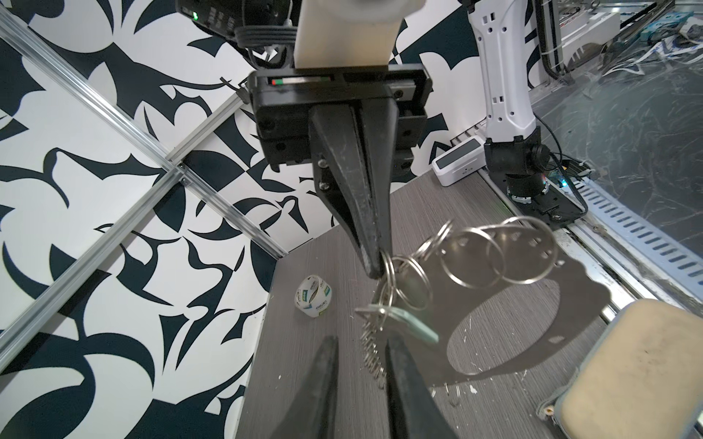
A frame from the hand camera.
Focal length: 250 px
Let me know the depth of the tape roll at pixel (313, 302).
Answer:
~592 mm.
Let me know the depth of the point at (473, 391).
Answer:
~353 mm.
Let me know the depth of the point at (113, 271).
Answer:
~510 mm.
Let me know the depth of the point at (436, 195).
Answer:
~648 mm.
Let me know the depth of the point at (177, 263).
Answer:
~629 mm.
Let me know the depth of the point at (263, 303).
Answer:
~805 mm.
